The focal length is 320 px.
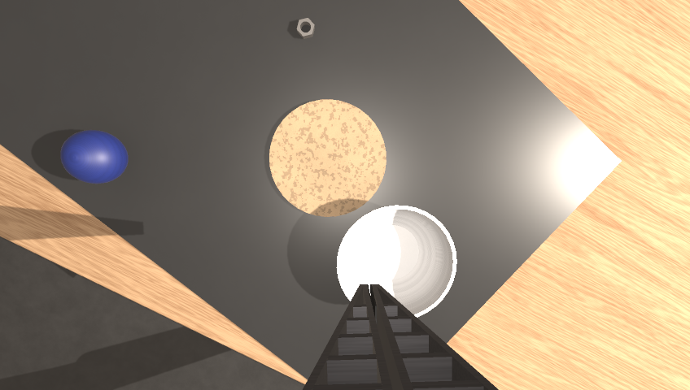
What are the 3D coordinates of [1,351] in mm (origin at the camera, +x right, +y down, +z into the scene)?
(-1113, 507, 1047)

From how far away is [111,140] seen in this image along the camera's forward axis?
0.817 feet

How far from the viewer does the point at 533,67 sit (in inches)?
10.90

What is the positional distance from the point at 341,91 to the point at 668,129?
29.2 cm

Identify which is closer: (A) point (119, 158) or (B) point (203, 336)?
(A) point (119, 158)

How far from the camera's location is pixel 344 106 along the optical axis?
271 millimetres

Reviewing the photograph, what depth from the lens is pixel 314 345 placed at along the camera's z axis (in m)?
0.303

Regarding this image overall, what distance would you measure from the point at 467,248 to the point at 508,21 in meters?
0.197

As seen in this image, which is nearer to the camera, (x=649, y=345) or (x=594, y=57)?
(x=594, y=57)

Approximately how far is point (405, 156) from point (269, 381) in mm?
1083

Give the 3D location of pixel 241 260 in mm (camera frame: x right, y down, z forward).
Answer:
(-93, 59, 290)

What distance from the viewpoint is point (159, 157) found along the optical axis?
10.88 inches

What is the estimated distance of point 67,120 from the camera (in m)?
0.271

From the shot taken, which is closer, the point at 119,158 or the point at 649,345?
the point at 119,158

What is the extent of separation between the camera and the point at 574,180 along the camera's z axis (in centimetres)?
28.8

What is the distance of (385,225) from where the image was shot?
0.935 feet

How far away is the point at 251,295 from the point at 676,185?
40.0cm
